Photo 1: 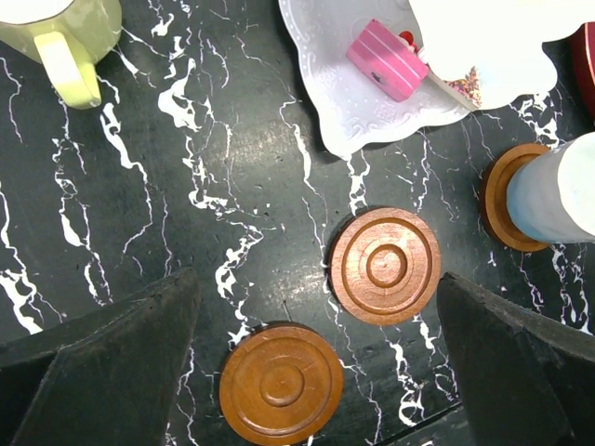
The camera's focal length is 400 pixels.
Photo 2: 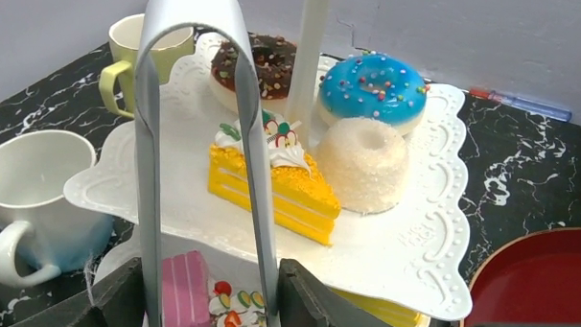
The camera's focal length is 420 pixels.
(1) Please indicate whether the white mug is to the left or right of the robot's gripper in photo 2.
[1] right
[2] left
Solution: 2
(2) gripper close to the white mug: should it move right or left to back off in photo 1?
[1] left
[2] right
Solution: 1
